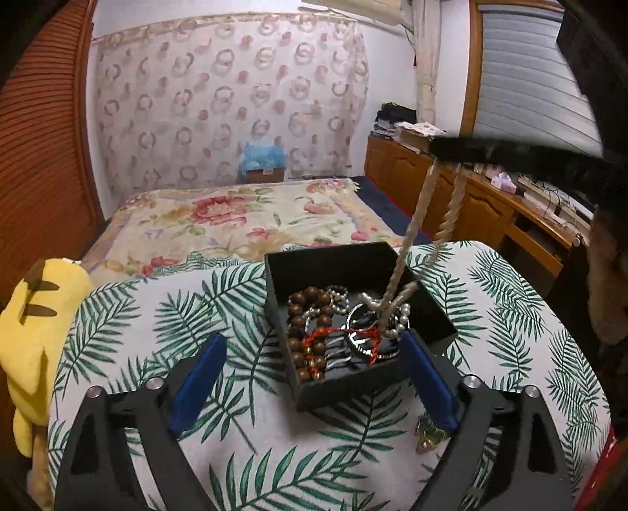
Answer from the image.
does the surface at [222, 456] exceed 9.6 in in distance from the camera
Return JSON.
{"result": false}
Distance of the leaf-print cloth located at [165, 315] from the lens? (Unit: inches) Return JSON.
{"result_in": 8.4}
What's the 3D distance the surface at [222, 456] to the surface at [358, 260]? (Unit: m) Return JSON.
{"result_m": 0.217}
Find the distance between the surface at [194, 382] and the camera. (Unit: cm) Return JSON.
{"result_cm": 7.3}
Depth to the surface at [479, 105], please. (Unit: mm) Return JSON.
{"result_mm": 1232}
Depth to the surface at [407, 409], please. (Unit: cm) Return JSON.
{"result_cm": 16.2}
